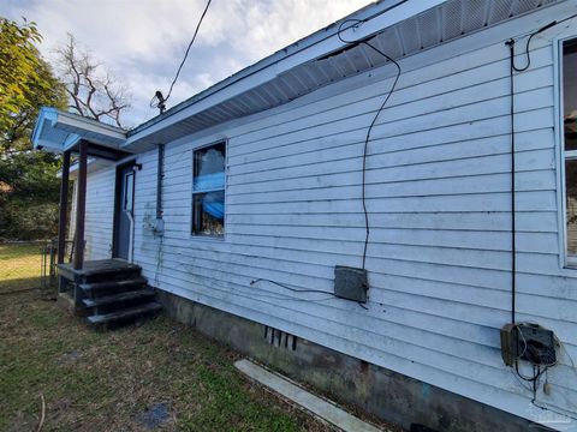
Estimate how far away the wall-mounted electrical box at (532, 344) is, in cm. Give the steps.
Opposite edges: (500, 344), (558, 344)
Physical size ~ 37.2 cm
Size in the image = 558 - 500 = 58 px
Focal length ~ 270 px
Depth = focal length * physical size / size in the image = 270 * 37.2 / 58 = 173.2 cm
